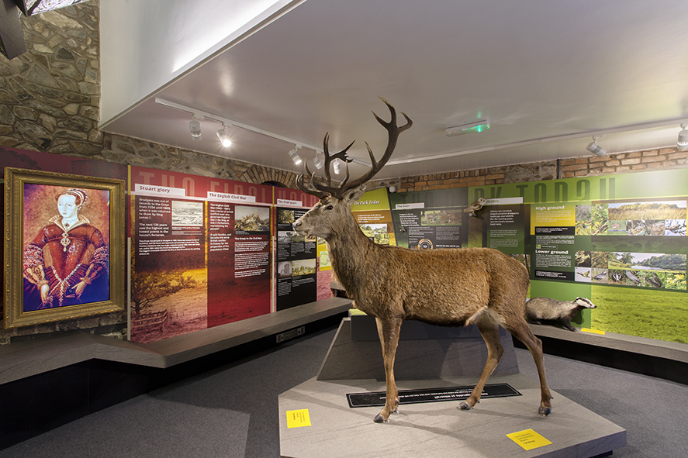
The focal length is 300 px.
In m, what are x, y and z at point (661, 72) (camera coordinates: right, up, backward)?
(2.09, 1.03, -1.98)

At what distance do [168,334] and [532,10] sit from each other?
4275 mm

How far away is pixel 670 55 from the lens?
70.4 inches

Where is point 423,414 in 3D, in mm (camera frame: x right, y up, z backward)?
(561, -1301, -2111)

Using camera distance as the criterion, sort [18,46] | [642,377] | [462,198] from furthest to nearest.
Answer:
[462,198]
[642,377]
[18,46]

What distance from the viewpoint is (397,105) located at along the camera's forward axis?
2.56 metres

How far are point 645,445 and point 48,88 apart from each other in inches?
225

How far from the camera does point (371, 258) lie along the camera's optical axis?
2090 millimetres

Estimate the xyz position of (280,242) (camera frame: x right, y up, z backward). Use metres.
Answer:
(-1.04, -0.23, -4.94)

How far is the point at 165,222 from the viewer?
11.5 feet

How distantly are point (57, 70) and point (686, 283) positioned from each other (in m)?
6.93

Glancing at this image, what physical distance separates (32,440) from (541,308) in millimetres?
5440

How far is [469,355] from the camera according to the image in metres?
2.70

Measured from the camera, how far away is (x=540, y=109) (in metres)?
2.62

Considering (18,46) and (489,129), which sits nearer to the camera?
(18,46)

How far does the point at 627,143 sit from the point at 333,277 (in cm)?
394

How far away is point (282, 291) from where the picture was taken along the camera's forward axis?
4934mm

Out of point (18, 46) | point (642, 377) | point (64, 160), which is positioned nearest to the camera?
point (18, 46)

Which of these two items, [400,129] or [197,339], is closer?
[400,129]

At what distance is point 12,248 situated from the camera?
2.46m

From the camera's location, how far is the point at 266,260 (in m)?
4.70

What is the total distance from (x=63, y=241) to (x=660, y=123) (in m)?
5.67

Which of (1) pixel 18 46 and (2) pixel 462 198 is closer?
(1) pixel 18 46
